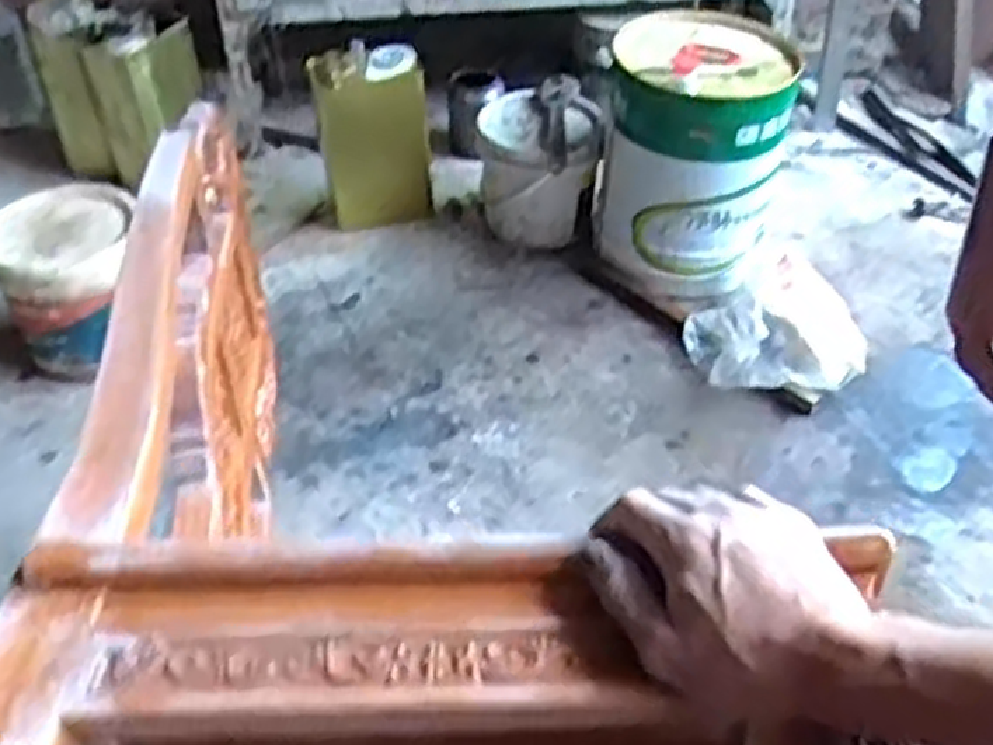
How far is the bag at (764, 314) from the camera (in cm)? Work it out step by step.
Edge pixels: (709, 384), (833, 287)
True size ≈ 22.1 cm
Size in the image = sqrt((833 - 709)^2 + (384 - 287)^2) = 157 px
Focal length ≈ 1110 px
Depth = focal length * true size / size in the image = 1110 * 22.1 / 157 = 156.2 cm
